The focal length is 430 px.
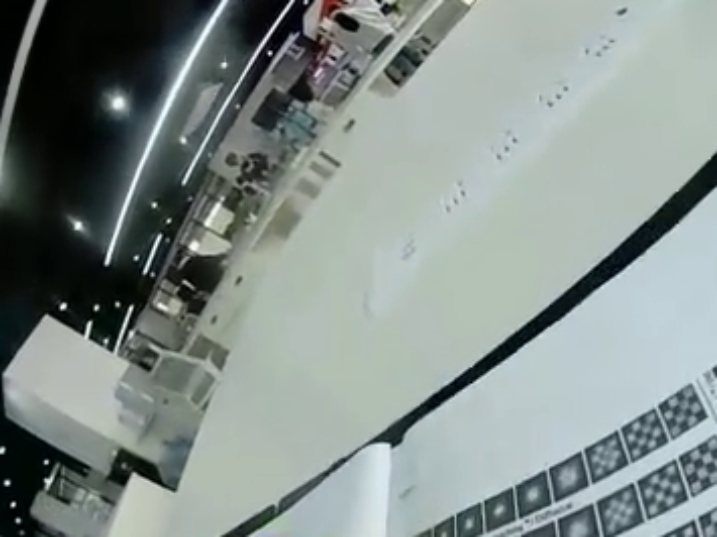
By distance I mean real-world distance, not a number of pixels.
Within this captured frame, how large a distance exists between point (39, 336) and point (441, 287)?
16.691 ft

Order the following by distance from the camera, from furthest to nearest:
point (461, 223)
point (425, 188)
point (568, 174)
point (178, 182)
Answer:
point (178, 182)
point (425, 188)
point (461, 223)
point (568, 174)

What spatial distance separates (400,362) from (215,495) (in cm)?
24.2

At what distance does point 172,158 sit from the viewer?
5.027m

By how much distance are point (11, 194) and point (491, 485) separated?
4.002 metres

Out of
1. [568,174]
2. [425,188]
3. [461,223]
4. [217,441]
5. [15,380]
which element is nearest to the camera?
[568,174]

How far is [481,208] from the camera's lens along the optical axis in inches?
7.93

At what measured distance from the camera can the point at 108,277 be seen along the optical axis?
178.68 inches

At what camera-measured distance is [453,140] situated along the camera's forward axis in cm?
30.2

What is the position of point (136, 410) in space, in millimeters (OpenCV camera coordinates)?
(-2028, 1240, 3358)

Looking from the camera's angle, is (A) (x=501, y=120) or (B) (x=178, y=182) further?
(B) (x=178, y=182)

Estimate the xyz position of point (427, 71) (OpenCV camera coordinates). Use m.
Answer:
(0.108, -0.300, 0.591)

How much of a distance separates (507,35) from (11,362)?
5.071 metres

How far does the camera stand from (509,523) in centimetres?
7.5

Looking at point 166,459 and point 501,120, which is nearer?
point 501,120

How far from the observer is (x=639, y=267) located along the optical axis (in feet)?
0.296

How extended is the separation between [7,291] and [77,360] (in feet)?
3.685

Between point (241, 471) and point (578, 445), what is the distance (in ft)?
0.907

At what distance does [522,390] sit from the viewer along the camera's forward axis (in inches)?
3.88

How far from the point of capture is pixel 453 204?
235 mm

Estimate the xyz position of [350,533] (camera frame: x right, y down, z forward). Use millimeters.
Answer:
(-1, 83, 116)

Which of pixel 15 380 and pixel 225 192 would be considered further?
pixel 225 192

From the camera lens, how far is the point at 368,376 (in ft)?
0.662
